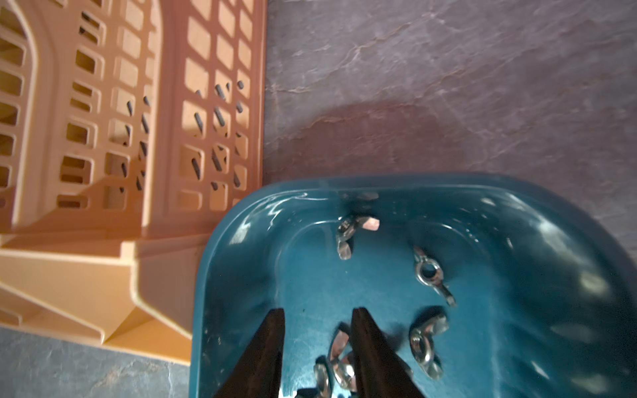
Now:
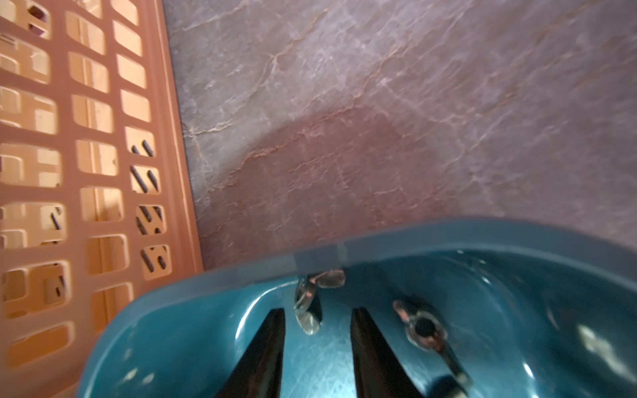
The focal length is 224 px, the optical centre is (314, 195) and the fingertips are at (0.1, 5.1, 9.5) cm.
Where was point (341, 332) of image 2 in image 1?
[365, 263]
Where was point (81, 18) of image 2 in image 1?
out of view
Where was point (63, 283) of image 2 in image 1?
[199, 167]
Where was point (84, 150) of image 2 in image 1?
[218, 77]
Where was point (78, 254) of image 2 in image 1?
[208, 151]
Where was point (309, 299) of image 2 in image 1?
[351, 233]
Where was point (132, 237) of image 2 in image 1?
[231, 154]
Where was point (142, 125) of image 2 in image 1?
[245, 70]
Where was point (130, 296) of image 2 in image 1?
[225, 194]
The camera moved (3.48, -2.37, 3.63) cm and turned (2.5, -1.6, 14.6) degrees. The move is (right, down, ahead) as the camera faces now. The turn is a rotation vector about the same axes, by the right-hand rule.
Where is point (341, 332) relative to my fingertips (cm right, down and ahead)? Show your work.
Match in image 1: (365, 263)
Lens distortion: small
Corrected for the turn = (365, 263) rotated by (-2.5, 1.6, -14.6) degrees = (389, 258)
Parallax in y = 258 - 332 = -74 px
Pixels from centre = 258 - 195 = 63 px
Depth = (focal length · move down - pixels from centre · move ahead) / parallax = (224 · (-2.37) - 63 · 3.63) / (-74) = (-530.88 - 228.69) / (-74) = -759.57 / (-74) = 10.3 cm
Right of the camera ≈ 1.3 cm
Down from the camera ≈ 5.9 cm
From the fingertips = (right, down, depth) - fingertips = (1.3, 5.9, 10.3) - (0.1, 5.1, 9.5) = (1.2, 0.8, 0.8) cm
Is that point where the fingertips would close? maybe
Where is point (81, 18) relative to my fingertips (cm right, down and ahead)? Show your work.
Match in image 1: out of view, so can't triangulate
Depth by eye ≈ 11.0 cm
Right of the camera ≈ -11.5 cm
Down from the camera ≈ -8.2 cm
From the fingertips = (right, down, depth) - fingertips = (-11.5, -8.2, 11.0) - (0.1, 5.1, 9.5) = (-11.6, -13.3, 1.5) cm
Is that point where the fingertips would close? no
